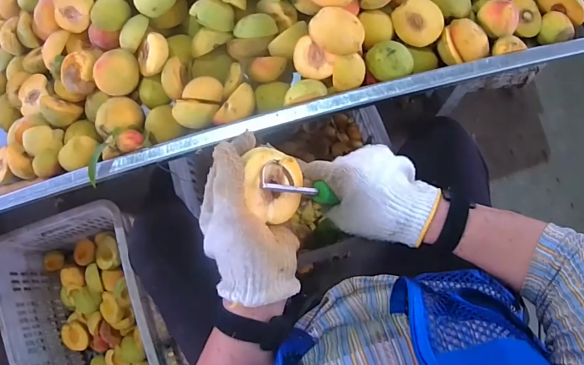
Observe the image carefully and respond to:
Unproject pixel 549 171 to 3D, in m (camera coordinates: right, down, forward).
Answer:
(0.656, -0.022, 0.857)

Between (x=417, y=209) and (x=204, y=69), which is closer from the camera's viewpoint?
(x=417, y=209)

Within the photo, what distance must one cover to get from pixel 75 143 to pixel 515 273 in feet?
1.80

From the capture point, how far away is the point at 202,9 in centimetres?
48.0

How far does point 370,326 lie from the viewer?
1.202 ft

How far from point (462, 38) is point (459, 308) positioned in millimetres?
337

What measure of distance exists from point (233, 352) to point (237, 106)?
11.19 inches

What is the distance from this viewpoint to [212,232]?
1.047ft

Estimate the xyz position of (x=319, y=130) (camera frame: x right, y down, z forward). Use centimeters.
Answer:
(5.5, -10.3, 78.6)

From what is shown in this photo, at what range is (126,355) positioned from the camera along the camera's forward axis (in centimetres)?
80.4

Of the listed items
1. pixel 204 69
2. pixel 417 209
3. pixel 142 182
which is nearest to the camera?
pixel 417 209

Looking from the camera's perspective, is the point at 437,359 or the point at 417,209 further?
the point at 417,209

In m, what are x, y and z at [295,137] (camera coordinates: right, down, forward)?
(0.007, -0.090, 0.797)

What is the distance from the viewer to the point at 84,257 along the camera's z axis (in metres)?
0.77

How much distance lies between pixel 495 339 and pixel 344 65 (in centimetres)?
33.8

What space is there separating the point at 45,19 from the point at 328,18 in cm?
43.2

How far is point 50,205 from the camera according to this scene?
37.87 inches

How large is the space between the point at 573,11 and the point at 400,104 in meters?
0.48

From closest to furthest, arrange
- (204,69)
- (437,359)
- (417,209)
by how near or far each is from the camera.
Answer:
(437,359) < (417,209) < (204,69)

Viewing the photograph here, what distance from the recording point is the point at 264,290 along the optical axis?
1.028ft

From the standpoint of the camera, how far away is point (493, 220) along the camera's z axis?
0.35 m

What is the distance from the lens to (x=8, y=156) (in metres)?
0.48
